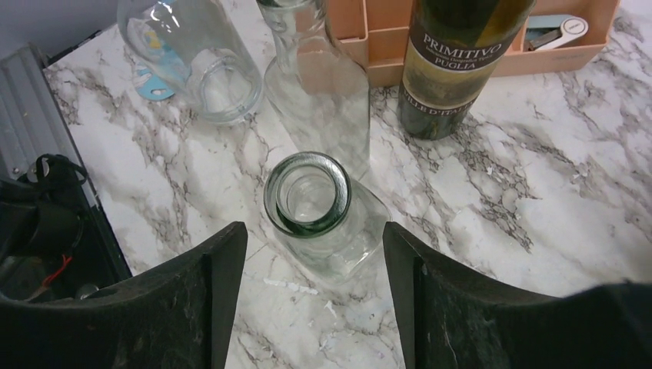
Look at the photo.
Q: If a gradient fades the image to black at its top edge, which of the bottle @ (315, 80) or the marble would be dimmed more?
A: the bottle
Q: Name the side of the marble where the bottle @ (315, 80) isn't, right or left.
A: right
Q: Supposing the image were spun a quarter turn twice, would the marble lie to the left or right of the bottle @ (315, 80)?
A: left
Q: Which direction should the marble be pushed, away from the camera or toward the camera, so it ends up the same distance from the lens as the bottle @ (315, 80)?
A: toward the camera
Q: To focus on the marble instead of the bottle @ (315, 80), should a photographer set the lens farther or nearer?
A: farther
